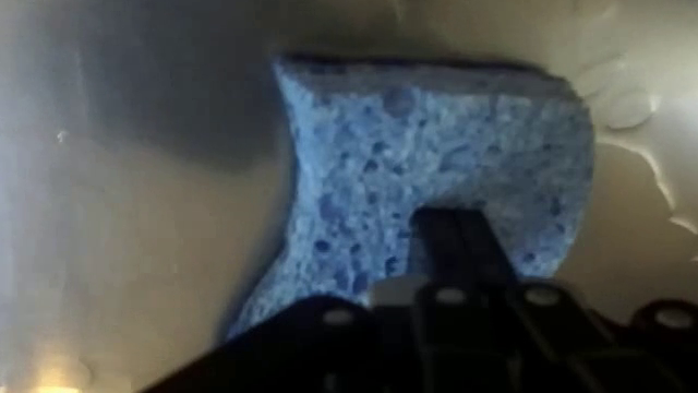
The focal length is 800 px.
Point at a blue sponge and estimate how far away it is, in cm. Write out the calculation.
Location: (437, 151)
Endpoints: (292, 197), (585, 207)
Apparent size = √((585 - 292)² + (207 - 197)²) = 293 px
Physical size ≈ 6.6 cm
Depth = focal length · physical size / apparent size = 800 · 6.6 / 293 = 18.0 cm
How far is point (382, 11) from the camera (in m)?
0.163
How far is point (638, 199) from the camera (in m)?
0.197
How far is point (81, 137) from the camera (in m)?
0.160
